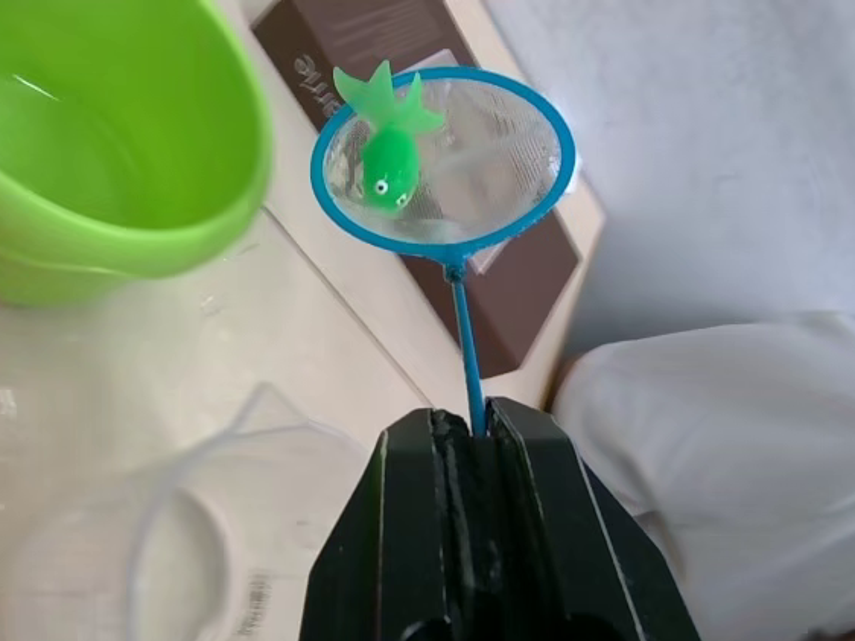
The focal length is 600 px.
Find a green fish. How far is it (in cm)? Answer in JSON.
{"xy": [390, 156], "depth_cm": 16.7}
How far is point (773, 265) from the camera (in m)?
0.627
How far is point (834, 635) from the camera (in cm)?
44.5
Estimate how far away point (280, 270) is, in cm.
31.4
